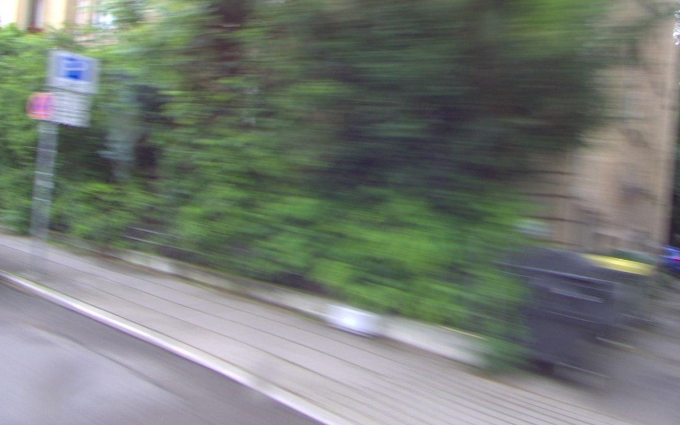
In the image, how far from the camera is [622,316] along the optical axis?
7416 millimetres

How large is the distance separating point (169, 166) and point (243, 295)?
2981 millimetres

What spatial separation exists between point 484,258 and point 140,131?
6915 mm

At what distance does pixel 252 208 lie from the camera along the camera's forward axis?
27.2 feet

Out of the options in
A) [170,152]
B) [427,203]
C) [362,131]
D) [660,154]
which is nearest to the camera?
[427,203]

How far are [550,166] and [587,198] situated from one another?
255cm

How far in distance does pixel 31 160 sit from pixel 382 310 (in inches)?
441

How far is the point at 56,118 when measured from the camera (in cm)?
807

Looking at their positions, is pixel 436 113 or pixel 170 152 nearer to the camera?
pixel 436 113

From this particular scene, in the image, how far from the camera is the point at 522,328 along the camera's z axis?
5.56 m

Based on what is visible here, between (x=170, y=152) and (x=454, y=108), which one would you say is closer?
(x=454, y=108)

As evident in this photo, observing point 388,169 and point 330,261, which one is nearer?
point 388,169

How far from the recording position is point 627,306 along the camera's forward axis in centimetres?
741

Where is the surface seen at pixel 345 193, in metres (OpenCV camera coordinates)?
(0.08, -0.26, 7.09)

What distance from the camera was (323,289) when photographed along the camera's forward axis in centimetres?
739

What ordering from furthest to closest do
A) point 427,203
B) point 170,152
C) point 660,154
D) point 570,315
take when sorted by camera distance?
1. point 660,154
2. point 170,152
3. point 427,203
4. point 570,315

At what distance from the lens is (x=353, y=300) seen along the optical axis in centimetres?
702

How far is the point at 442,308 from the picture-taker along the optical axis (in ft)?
18.7

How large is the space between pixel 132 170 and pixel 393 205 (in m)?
6.54

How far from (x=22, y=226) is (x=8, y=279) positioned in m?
5.81

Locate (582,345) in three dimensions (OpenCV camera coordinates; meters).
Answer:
(2.64, 1.39, 5.29)

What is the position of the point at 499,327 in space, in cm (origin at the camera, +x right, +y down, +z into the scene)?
(196, 135, 603)

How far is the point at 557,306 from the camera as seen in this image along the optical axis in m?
5.38
